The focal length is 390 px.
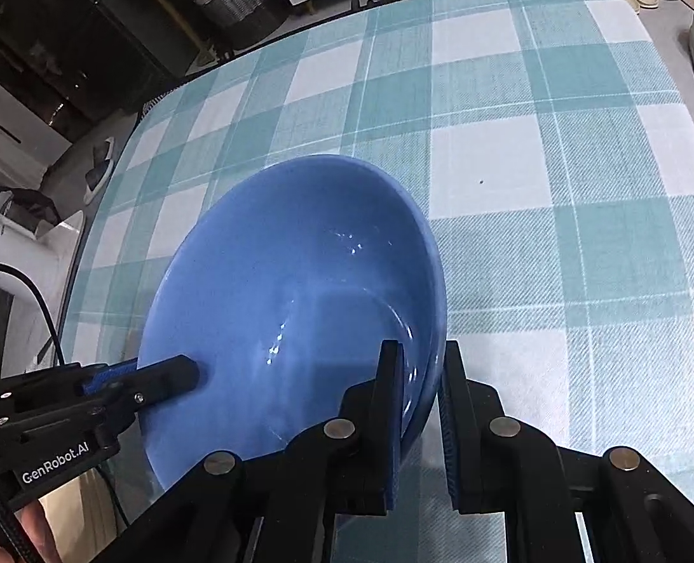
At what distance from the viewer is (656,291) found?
0.155 m

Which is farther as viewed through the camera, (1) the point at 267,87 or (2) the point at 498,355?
(1) the point at 267,87

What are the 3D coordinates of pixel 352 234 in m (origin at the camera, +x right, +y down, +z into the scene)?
(0.003, -0.023, 0.191)

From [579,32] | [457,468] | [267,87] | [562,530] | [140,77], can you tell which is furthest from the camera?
[140,77]

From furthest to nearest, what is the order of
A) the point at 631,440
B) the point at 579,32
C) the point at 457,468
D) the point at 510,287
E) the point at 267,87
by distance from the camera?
the point at 267,87 → the point at 579,32 → the point at 510,287 → the point at 631,440 → the point at 457,468

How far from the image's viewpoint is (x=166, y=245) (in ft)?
1.173

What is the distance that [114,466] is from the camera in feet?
0.990

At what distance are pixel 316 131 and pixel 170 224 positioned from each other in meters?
0.177

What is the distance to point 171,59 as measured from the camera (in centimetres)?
149.8

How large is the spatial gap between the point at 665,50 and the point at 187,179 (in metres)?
1.063

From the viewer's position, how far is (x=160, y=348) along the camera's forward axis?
195 mm

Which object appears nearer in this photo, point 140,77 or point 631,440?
point 631,440

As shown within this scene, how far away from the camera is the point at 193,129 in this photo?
1.376 feet

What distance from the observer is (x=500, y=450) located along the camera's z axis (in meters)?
0.072

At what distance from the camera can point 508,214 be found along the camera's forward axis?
0.687ft

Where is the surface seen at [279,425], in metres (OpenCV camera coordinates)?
(-0.039, 0.079, 0.203)

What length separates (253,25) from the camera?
4.272ft

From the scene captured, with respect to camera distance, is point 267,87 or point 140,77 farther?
point 140,77

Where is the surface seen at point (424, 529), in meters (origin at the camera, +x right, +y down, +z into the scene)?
(0.034, 0.130, 0.171)

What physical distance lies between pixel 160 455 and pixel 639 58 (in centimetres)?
39.7

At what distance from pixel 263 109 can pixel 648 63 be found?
0.353m

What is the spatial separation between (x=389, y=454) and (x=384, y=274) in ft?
0.388

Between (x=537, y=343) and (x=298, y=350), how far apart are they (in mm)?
131
